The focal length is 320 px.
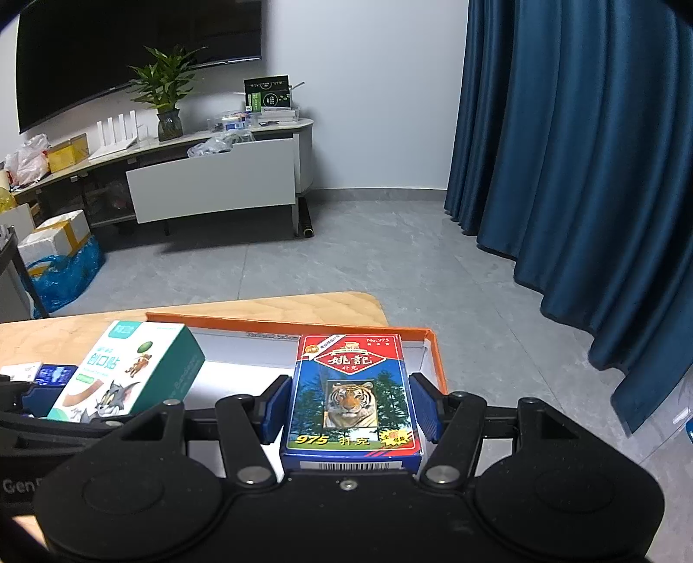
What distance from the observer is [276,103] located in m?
1.137

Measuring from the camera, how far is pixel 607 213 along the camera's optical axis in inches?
25.54

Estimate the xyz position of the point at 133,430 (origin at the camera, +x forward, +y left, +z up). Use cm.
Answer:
(6.7, 5.7, -3.4)

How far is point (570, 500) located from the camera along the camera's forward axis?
40 millimetres

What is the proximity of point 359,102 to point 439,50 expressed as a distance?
0.466m

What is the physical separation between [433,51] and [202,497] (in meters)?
1.632

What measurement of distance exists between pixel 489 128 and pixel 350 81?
2.086ft

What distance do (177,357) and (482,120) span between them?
1.351 meters

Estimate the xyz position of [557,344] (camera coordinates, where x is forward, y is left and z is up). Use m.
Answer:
(0.820, -0.625, -0.123)

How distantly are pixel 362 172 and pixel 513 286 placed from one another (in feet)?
2.955

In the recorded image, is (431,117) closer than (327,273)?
No

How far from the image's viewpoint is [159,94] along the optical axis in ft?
2.929

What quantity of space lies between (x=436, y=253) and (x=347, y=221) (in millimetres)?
425

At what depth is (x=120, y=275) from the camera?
1.040 m

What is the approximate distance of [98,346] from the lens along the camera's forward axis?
0.150 meters

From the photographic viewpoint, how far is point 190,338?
162 mm

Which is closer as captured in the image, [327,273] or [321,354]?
[321,354]

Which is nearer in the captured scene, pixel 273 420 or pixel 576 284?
pixel 273 420

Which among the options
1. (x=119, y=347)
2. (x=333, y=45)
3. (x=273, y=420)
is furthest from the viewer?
(x=333, y=45)

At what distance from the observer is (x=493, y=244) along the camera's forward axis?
1.213 m

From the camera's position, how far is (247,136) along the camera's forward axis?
0.950m

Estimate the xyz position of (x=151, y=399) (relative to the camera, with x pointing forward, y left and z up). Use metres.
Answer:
(0.128, 0.094, -0.046)

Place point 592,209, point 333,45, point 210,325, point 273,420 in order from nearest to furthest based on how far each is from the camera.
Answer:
point 273,420 < point 210,325 < point 592,209 < point 333,45
